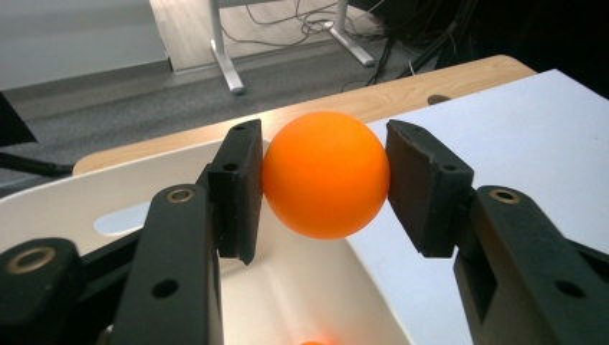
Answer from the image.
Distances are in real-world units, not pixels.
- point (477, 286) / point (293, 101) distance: 1.57 meters.
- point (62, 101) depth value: 1.48 meters.
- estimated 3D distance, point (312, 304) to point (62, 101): 1.75 meters.
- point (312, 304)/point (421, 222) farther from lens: Point (312, 304).
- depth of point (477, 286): 0.07 meters.
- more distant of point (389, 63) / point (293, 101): Point (389, 63).
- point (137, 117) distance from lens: 1.44 meters.
